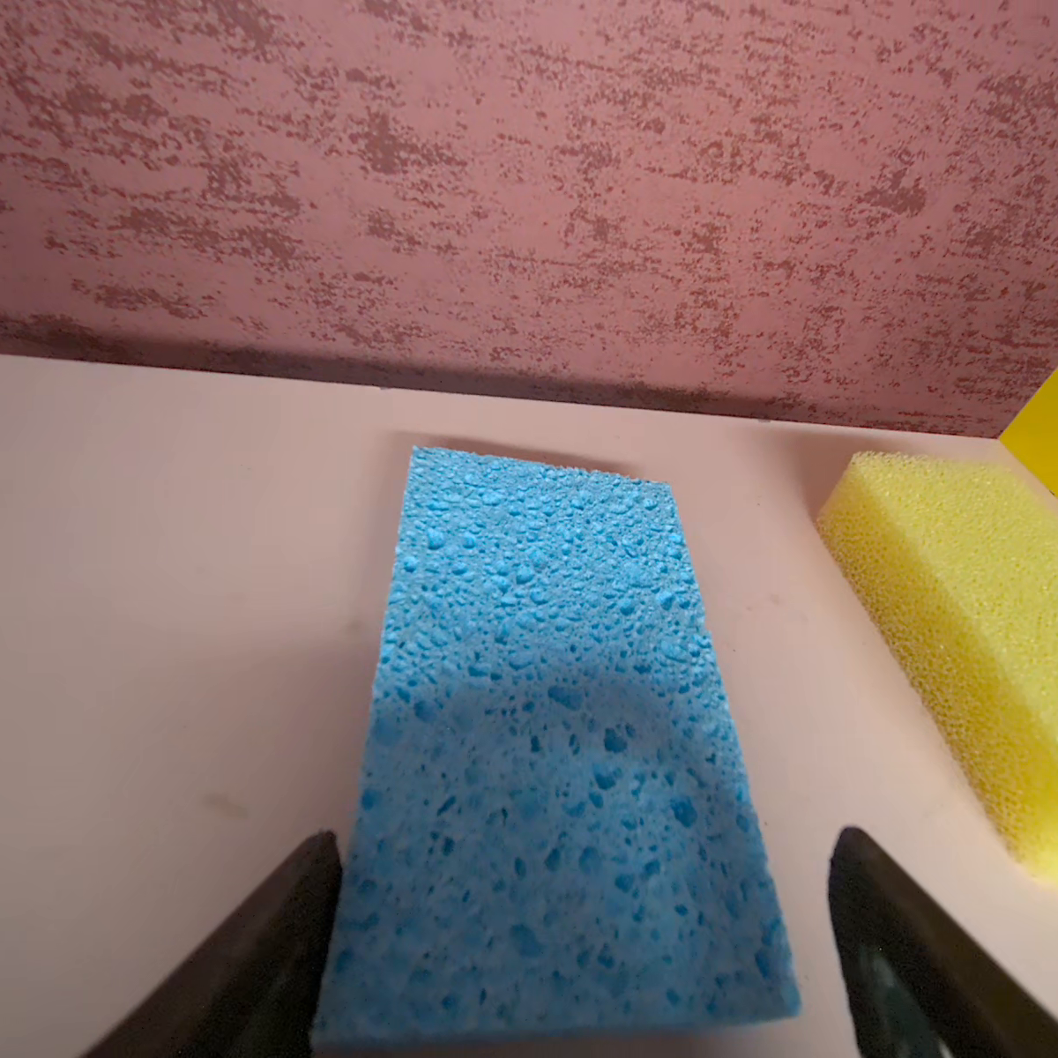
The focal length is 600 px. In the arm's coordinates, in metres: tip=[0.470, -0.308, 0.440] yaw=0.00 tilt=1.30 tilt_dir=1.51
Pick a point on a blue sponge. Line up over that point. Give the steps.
Blue sponge: pixel (558, 894)
Going straight down, the gripper lands at: (579, 871)
Error right in the image ~ -0.004 m
Error up in the image ~ -0.004 m
Image right, in the arm's axes = (cos(yaw), sin(yaw)) = (cos(0.00), sin(0.00)) = (1.000, 0.000)
Image up, in the arm's axes = (-sin(yaw), cos(yaw)) = (0.000, 1.000)
Move = error right * image right + error up * image up = -0.004 * (1.000, 0.000) + (-0.004) * (0.000, 1.000) = (-0.004, -0.004) m
New position = tip + move = (0.470, -0.308) + (-0.004, -0.004) = (0.466, -0.312) m
Length of the move = sqrt((-0.004)**2 + (-0.004)**2) = 0.006 m
Lined up already (within 0.02 m)? 0.006 < 0.02, so yes
